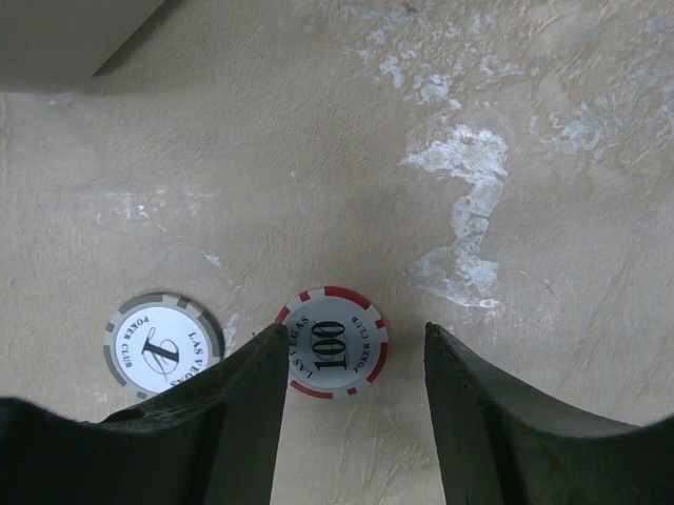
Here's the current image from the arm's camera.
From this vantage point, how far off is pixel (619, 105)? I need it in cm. 13.9cm
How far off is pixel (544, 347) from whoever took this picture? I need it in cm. 15.5cm
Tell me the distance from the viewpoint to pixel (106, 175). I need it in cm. 15.0cm
